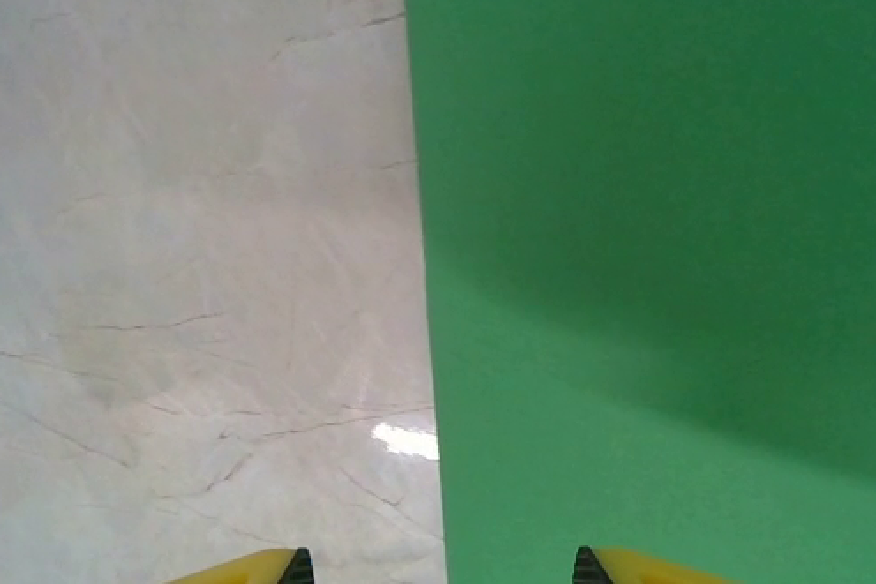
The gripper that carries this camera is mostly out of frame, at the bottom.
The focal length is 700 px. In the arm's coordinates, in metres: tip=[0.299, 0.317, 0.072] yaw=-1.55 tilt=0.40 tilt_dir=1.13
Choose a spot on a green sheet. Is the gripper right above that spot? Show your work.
Green sheet: pixel (712, 117)
Spot straight below the gripper: (541, 413)
Error right in the picture ≈ 0.028 m
Error up in the picture ≈ 0.059 m
Picture right, in the arm's axes = (cos(yaw), sin(yaw)) = (cos(-1.55), sin(-1.55)) = (0.021, -1.000)
Picture up, in the arm's axes = (-sin(yaw), cos(yaw)) = (1.000, 0.021)
Move = error right * picture right + error up * picture up = 0.028 * (0.021, -1.000) + 0.059 * (1.000, 0.021) = (0.060, -0.027) m
Target = tip + move = (0.299, 0.317) + (0.060, -0.027) = (0.359, 0.290) m
Distance to move = sqrt(0.060^2 + (-0.027)^2) = 0.066 m
Lined up (within 0.02 m)? 0.066 >= 0.02, so no
